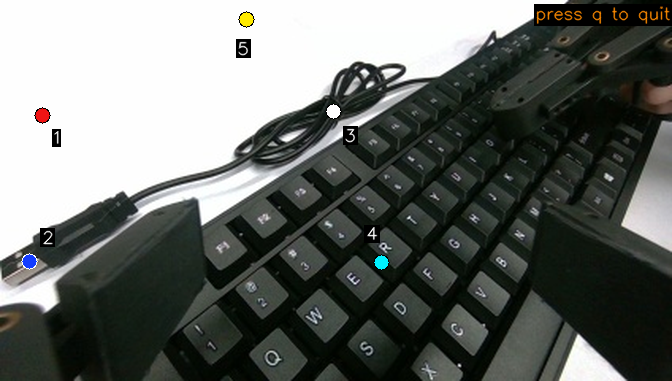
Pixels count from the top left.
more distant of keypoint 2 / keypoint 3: keypoint 3
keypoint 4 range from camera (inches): 5.2
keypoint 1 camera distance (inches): 6.8
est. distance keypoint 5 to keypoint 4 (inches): 9.0
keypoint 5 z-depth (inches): 10.5
